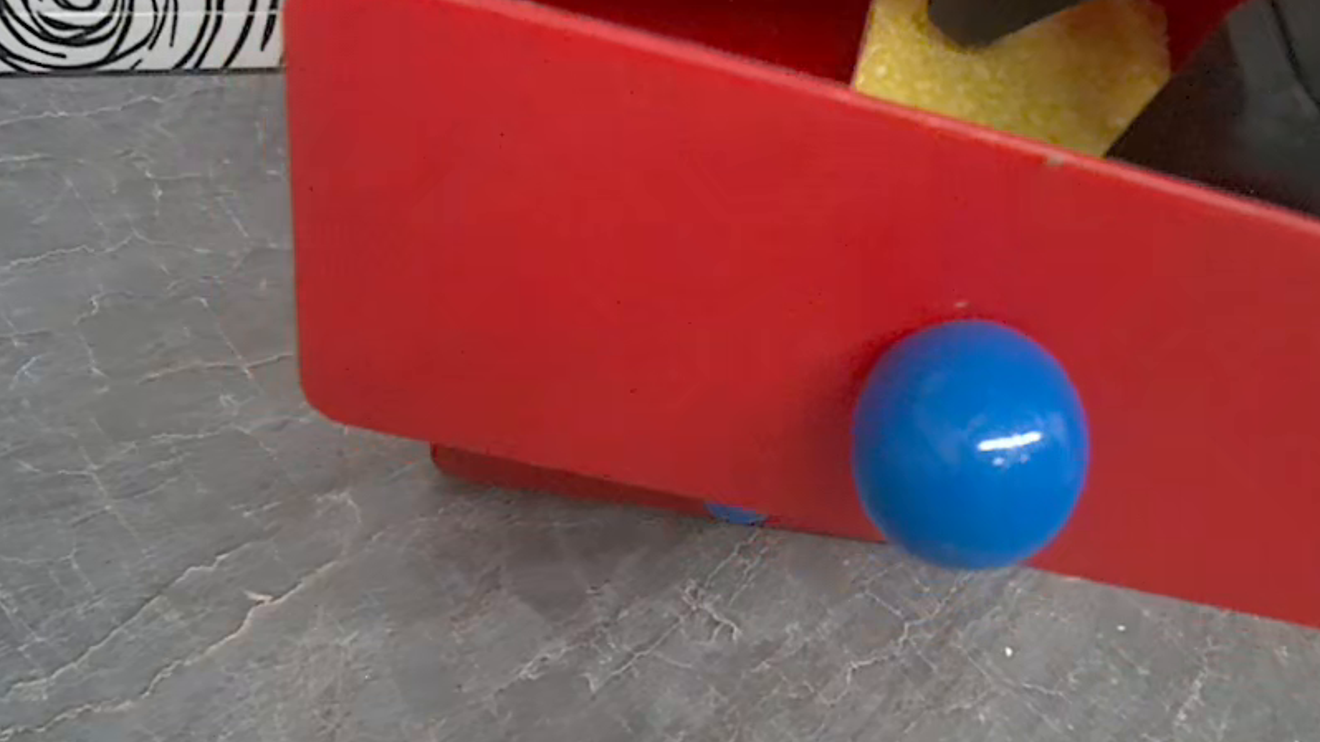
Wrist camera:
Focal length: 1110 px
<question>Which is nearer to bumping into the bottom border of the picture: the yellow sponge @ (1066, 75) or the blue knob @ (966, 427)?</question>
<answer>the blue knob</answer>
<question>Would it be accurate to say the yellow sponge is farther from the camera than the blue knob?</question>
<answer>yes</answer>
<question>If this photo were rotated 90 degrees counterclockwise, would the yellow sponge end up nearer the bottom or top?</question>
<answer>top</answer>
